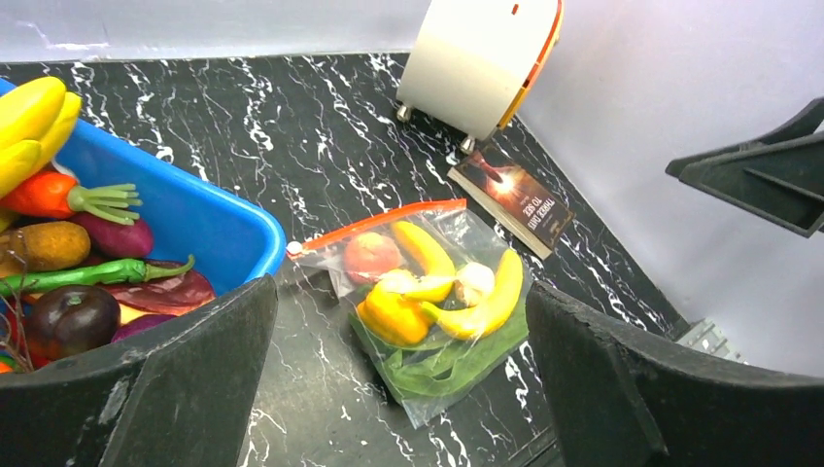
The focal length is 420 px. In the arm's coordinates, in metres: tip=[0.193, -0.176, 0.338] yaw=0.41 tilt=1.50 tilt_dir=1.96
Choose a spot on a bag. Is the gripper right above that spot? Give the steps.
Bag: at (433, 281)
Spot straight below the gripper: (277, 443)
Offset right in the image: about 0.127 m
Offset up in the image: about 0.156 m
Image right, in the arm's axes = (cos(yaw), sin(yaw)) = (cos(0.41), sin(0.41)) = (0.917, 0.399)
Image up, in the arm's axes = (-sin(yaw), cos(yaw)) = (-0.399, 0.917)
Move = offset right * image right + offset up * image up = 0.127 * (0.917, 0.399) + 0.156 * (-0.399, 0.917) = (0.054, 0.194) m
Goal = tip + move = (0.193, -0.176) + (0.054, 0.194) = (0.247, 0.018) m
Distance to move = sqrt(0.054^2 + 0.194^2) = 0.201 m
Lined up (within 0.02 m)? 0.201 >= 0.02, so no
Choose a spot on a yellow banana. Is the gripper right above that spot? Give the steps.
Yellow banana: at (470, 323)
Spot straight below the gripper: (277, 443)
Offset right in the image: about 0.167 m
Offset up in the image: about 0.113 m
Image right, in the arm's axes = (cos(yaw), sin(yaw)) = (cos(0.41), sin(0.41)) = (0.917, 0.399)
Image up, in the arm's axes = (-sin(yaw), cos(yaw)) = (-0.399, 0.917)
Move = offset right * image right + offset up * image up = 0.167 * (0.917, 0.399) + 0.113 * (-0.399, 0.917) = (0.108, 0.170) m
Goal = tip + move = (0.193, -0.176) + (0.108, 0.170) = (0.301, -0.006) m
Distance to move = sqrt(0.108^2 + 0.170^2) = 0.201 m
Lined up (within 0.02 m)? 0.201 >= 0.02, so no
